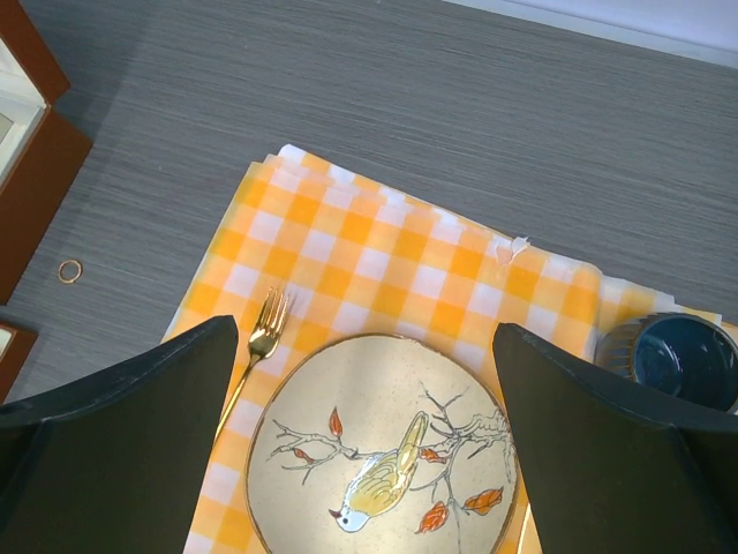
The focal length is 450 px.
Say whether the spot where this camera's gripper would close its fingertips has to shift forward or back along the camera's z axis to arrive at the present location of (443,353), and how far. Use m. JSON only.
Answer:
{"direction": "forward", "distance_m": 0.204}

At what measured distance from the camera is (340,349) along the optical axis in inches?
14.03

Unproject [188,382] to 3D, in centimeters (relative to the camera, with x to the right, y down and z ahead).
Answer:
(-4.6, 2.7, 11.3)

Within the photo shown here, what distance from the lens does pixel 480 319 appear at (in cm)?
36.9

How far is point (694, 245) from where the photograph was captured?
390 mm

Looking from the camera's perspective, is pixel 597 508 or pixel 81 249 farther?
pixel 81 249

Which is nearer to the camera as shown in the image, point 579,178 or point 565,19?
point 579,178

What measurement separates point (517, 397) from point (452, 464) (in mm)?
241

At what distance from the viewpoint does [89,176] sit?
430mm

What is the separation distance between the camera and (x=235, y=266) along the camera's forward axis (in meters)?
0.395

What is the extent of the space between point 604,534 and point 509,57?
461mm

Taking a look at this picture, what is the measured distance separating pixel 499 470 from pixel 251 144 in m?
0.355

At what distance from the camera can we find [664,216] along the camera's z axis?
398mm

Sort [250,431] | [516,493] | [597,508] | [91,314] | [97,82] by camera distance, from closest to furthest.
[597,508]
[516,493]
[250,431]
[91,314]
[97,82]

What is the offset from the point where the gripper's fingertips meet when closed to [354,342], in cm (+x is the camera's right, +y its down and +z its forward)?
(-1.0, 3.4, 20.8)

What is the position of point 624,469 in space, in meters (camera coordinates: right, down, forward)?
(0.042, 0.032, 0.074)

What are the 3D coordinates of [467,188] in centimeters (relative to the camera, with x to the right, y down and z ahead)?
(8.8, -8.0, 41.1)

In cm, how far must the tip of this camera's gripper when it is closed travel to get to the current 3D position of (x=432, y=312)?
23.1

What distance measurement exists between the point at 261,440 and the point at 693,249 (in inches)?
15.57

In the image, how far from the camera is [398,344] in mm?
357

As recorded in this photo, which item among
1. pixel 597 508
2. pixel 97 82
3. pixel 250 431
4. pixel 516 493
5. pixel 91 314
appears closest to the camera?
pixel 597 508

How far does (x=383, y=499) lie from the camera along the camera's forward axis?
337 mm

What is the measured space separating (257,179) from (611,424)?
0.381 metres

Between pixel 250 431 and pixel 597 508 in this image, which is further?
pixel 250 431

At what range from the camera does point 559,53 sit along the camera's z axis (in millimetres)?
446

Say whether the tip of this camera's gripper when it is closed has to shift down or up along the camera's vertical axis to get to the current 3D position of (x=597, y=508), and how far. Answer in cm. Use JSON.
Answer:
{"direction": "down", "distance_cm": 2.5}

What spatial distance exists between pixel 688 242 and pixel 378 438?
0.316 metres
